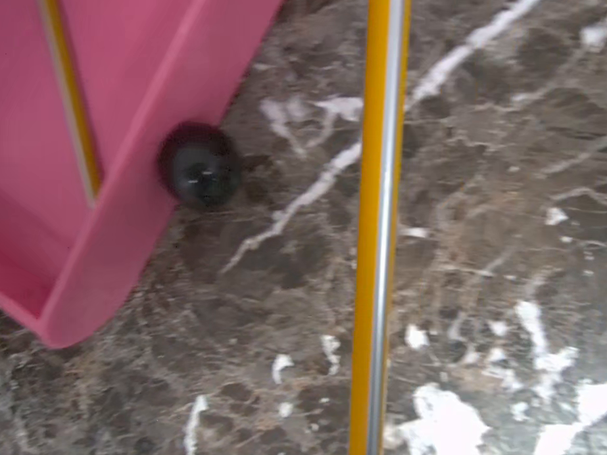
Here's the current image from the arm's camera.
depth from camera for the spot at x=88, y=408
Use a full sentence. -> In camera coordinates, the spot at x=88, y=408 has a depth of 0.230 m.
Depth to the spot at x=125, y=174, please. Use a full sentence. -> The estimated depth of the spot at x=125, y=174 from the camera is 0.164 m.
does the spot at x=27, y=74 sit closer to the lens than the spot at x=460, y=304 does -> No.
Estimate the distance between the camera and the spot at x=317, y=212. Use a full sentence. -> The camera is separated from the spot at x=317, y=212 by 0.191 m.
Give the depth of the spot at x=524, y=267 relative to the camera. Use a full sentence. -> In this image, the depth of the spot at x=524, y=267 is roughly 0.165 m.
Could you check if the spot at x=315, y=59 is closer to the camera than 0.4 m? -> Yes.
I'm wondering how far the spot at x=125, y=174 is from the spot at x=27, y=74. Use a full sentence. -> The distance separating the spot at x=27, y=74 and the spot at x=125, y=174 is roughly 0.088 m.
